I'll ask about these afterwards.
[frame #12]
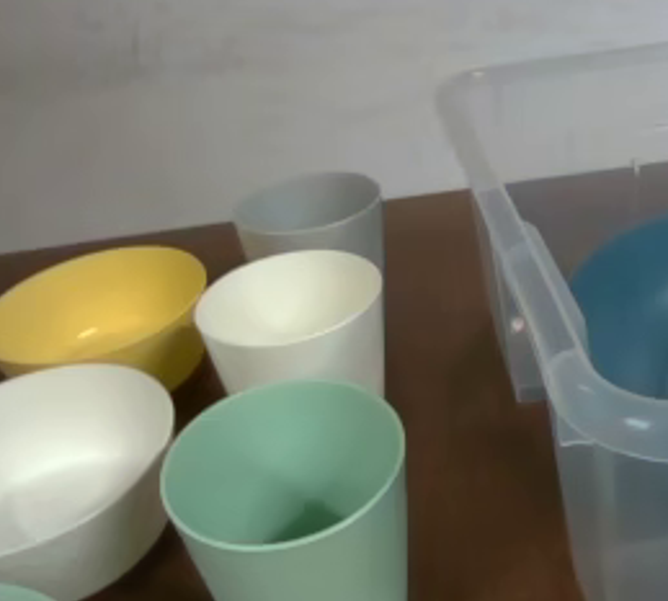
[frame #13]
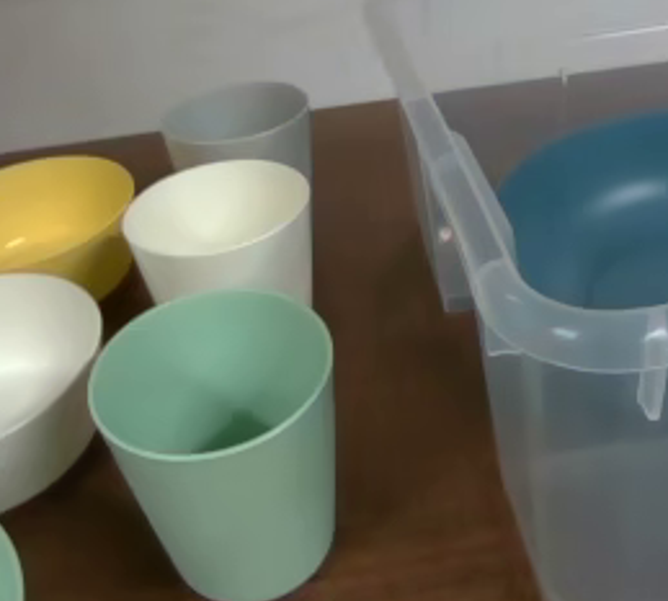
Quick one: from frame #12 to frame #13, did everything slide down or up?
up
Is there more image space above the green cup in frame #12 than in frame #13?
yes
